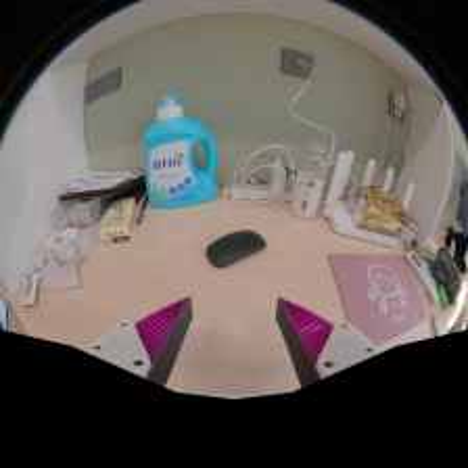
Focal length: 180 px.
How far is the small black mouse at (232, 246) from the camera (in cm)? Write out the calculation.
Physical size ~ 10.1 cm
Edges: (209, 259), (258, 234)
Size in pixels = sqrt((258 - 209)**2 + (259 - 234)**2) = 55 px
Distance from the camera = focal length * physical size / size in pixels = 180 * 10.1 / 55 = 33.1 cm
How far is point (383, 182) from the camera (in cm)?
45.7
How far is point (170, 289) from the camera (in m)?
0.26
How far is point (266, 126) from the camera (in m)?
0.42
